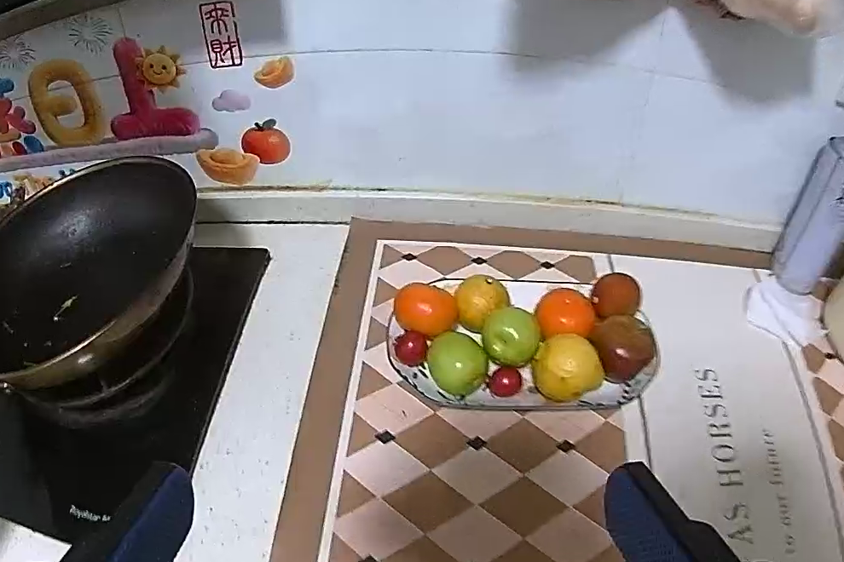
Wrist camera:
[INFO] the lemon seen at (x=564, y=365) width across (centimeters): 6.4
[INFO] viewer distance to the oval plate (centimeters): 47.2
